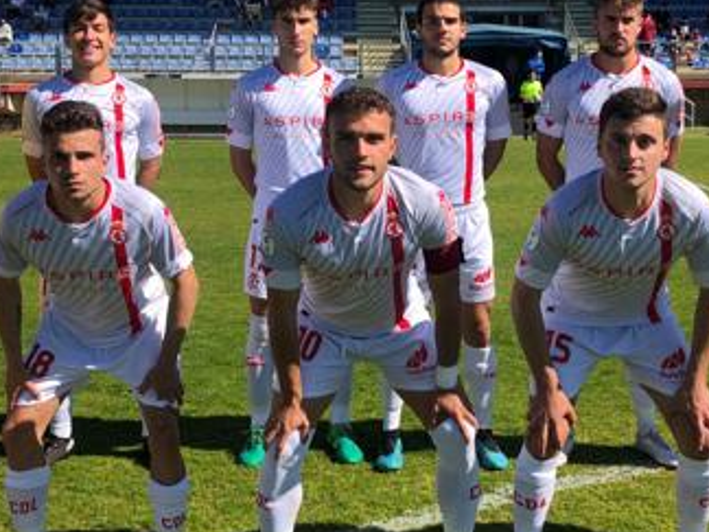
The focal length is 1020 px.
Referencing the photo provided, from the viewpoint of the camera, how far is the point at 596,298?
4214 millimetres

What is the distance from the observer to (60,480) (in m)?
5.19

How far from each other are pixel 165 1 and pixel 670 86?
32.9 m

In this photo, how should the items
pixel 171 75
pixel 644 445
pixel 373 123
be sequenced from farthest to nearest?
pixel 171 75
pixel 644 445
pixel 373 123

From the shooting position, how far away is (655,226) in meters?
4.00

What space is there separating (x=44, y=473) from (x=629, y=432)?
3.25m

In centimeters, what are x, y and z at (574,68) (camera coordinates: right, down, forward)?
(125, -112, 581)

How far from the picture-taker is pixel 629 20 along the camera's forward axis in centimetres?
542

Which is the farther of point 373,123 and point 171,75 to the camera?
point 171,75

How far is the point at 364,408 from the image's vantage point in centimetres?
633

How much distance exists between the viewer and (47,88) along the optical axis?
556 cm

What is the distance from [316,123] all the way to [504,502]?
7.36ft

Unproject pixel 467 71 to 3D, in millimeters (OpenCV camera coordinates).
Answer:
(631, -1091, 5706)

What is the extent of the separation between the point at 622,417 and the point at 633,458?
614 millimetres

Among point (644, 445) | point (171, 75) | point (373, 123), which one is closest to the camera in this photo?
point (373, 123)

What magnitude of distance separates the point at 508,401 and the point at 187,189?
1057 cm

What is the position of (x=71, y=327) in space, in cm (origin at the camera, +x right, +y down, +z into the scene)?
(-118, 25, 425)

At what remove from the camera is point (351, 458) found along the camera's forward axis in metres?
5.41

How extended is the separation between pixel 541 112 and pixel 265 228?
103 inches

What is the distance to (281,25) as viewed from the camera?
557 centimetres

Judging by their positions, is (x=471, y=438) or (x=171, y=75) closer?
(x=471, y=438)

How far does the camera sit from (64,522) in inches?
185
